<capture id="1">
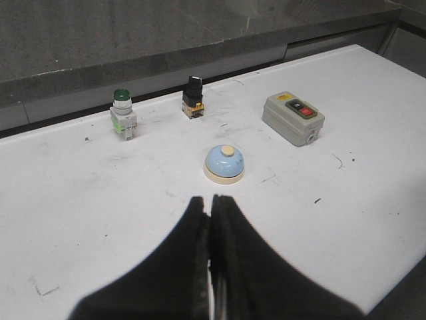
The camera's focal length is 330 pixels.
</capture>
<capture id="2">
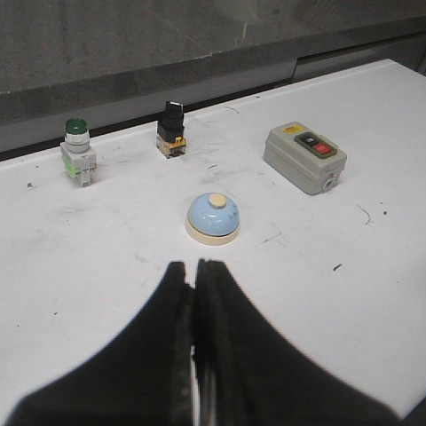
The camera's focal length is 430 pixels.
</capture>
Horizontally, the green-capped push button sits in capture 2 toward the left.
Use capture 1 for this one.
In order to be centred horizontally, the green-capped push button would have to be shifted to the right.
